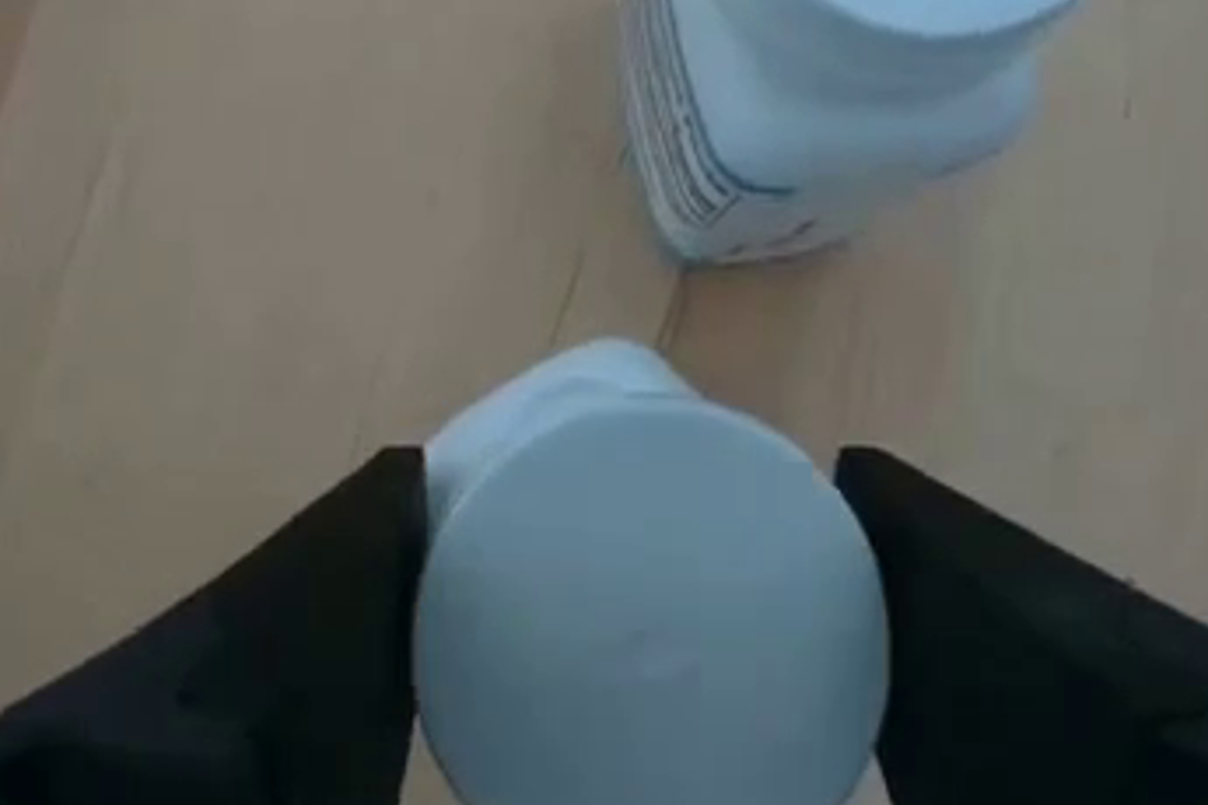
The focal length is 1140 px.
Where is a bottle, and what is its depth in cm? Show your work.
Location: (646, 621)
Edge pixels: (417, 605), (889, 638)
Size in pixels = sqrt((889 - 417)^2 + (638 - 605)^2) = 473 px
Real size ≈ 3.7 cm
Depth = focal length * real size / size in pixels = 1140 * 3.7 / 473 = 8.9 cm
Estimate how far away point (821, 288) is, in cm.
17.8
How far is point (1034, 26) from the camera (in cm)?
9.9
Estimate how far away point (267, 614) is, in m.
0.071
